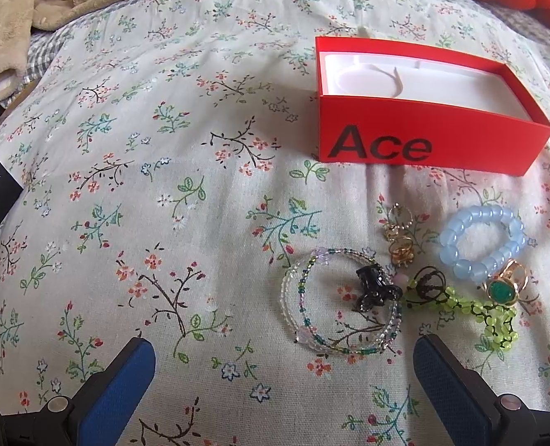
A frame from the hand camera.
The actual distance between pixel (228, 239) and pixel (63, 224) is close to 14 centimetres.
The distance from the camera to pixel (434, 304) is 15 centimetres.
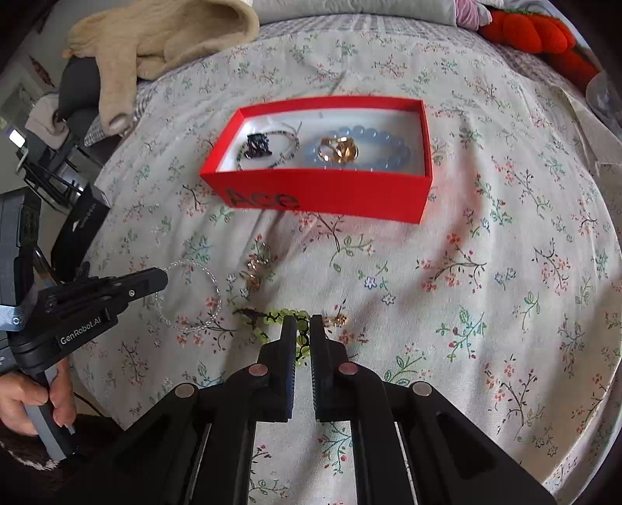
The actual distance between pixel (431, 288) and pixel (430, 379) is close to 6 centimetres.
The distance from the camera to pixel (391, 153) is 15 centimetres.
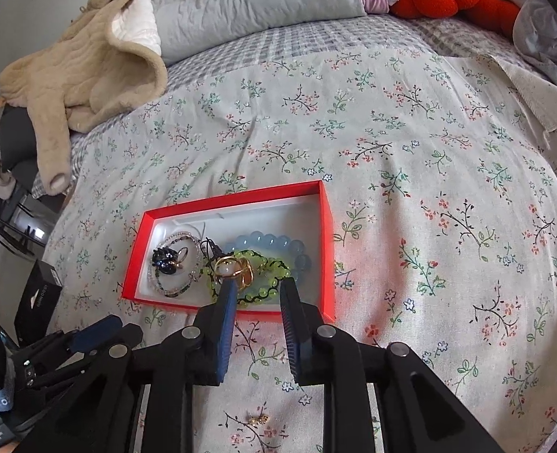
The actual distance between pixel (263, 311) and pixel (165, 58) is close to 79 centimetres.
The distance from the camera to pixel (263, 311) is 14 centimetres.
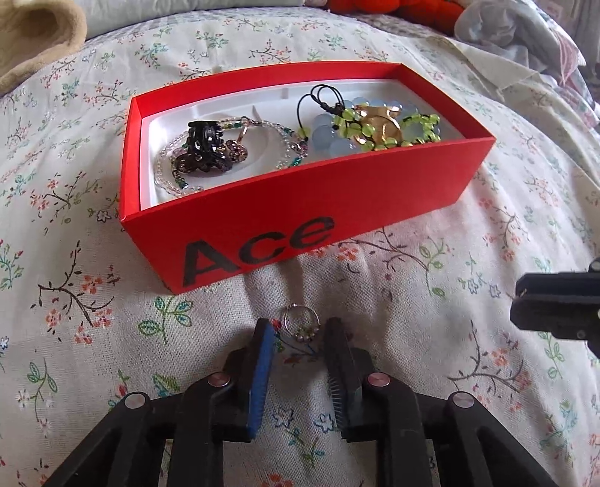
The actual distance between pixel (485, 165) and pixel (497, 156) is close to 5 centimetres.
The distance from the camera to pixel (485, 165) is 19 centimetres.
